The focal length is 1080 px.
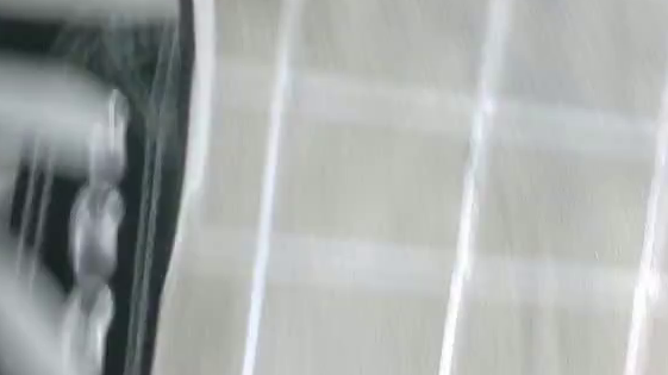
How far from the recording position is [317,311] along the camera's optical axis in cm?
25.7

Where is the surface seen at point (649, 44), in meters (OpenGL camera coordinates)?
(0.078, 0.036, -0.265)

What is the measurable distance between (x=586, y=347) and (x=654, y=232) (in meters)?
0.03

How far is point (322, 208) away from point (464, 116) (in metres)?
0.04

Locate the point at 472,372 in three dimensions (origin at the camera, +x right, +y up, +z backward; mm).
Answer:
(34, -46, -264)

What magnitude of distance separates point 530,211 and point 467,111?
29mm

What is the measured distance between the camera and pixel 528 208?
263 millimetres

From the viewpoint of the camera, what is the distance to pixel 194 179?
250 millimetres

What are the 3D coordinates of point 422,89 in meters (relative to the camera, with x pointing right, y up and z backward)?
(0.021, 0.023, -0.257)

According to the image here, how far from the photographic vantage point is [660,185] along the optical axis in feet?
0.88

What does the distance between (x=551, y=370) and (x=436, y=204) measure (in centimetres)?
5.2

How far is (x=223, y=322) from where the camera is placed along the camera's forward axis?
10.01 inches

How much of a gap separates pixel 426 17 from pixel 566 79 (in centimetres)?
3.8

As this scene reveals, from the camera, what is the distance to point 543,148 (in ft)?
0.86

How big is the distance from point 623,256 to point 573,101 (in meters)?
0.04

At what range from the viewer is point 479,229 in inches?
10.30

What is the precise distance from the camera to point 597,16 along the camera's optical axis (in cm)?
26.2

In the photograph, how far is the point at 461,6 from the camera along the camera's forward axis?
0.843 feet
